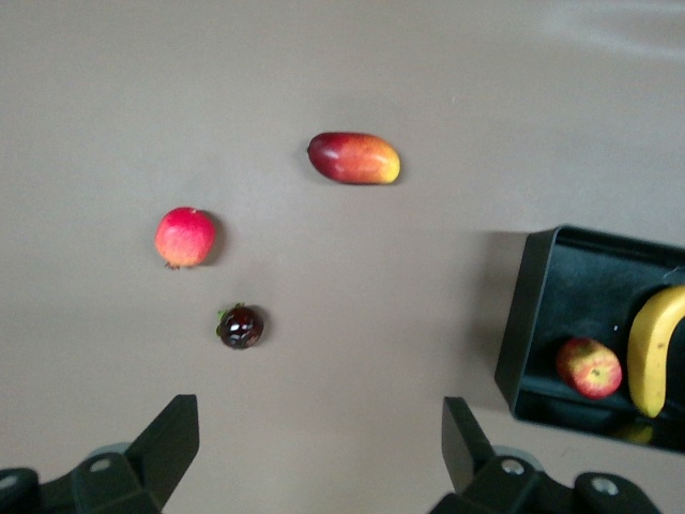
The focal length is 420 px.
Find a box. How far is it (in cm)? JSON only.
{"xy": [524, 322], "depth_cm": 51.8}
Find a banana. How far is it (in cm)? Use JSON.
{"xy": [654, 347], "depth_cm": 54.2}
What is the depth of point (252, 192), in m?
0.588
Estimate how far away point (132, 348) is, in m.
0.616
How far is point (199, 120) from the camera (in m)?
0.583
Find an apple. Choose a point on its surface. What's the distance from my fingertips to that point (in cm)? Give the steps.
Where the fingertips would meet: at (319, 418), depth ≈ 16.4 cm
Apple: at (589, 368), depth ≈ 52.0 cm
Ahead = object depth - fingertip depth = 52.0 - 16.4 = 35.6 cm
Right of the fingertips ≈ 31.8 cm
Down from the fingertips ≈ 7.3 cm
Distance = √(ahead² + right² + down²) = √(35.6² + 31.8² + 7.3²) = 48.3 cm
